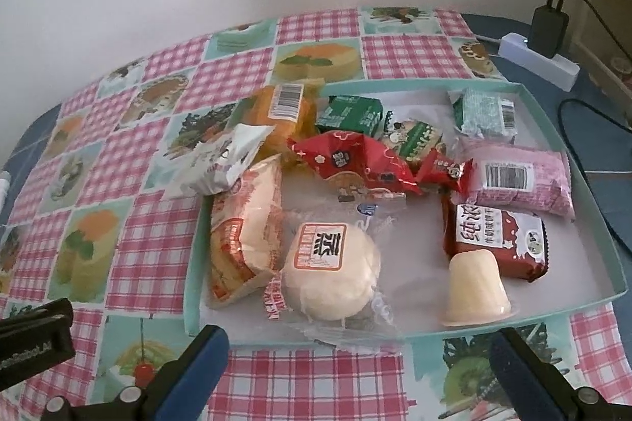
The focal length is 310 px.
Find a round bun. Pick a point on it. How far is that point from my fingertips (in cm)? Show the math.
Where the fingertips would meet: at (359, 322), depth ≈ 12.9 cm
Round bun: at (331, 274), depth ≈ 15.4 cm
Forward = object depth - fingertip depth = 15.4 - 12.9 = 2.5 cm
Right of the fingertips ≈ -1.3 cm
Down from the fingertips ≈ -1.7 cm
Total distance = √(forward² + right² + down²) = √(2.5² + (-1.3)² + (-1.7)²) = 3.3 cm
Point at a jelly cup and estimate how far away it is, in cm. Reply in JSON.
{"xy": [476, 290], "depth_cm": 15.5}
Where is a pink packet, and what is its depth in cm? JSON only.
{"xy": [520, 178], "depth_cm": 19.7}
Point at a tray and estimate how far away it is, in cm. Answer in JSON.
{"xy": [576, 251], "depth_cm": 20.1}
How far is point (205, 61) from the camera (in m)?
0.38
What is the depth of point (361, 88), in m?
0.28
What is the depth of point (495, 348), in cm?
9.5
